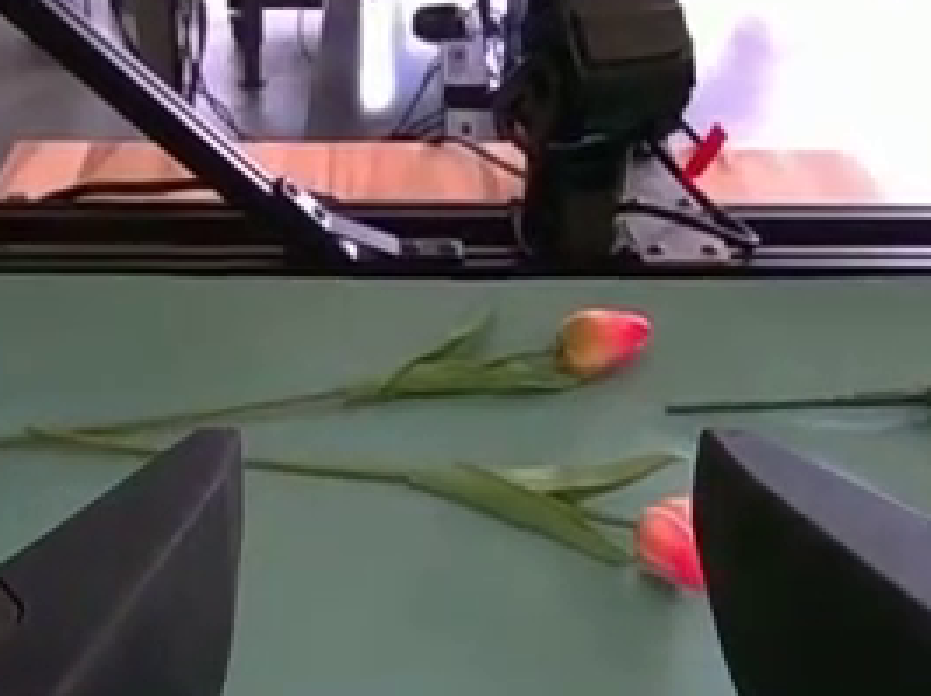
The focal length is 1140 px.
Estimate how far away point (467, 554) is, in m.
0.480
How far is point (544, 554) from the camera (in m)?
0.481
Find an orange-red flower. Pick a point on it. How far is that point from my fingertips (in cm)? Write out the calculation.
Where the fingertips would meet: at (500, 491), depth ≈ 10.9 cm
Orange-red flower: at (600, 337), depth ≈ 57.1 cm
Ahead = object depth − fingertip depth = 57.1 − 10.9 = 46.2 cm
Right of the fingertips ≈ 9.5 cm
Down from the fingertips ≈ 0.1 cm
Straight-line distance = √(ahead² + right² + down²) = √(46.2² + 9.5² + 0.1²) = 47.2 cm
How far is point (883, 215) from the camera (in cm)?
68.6
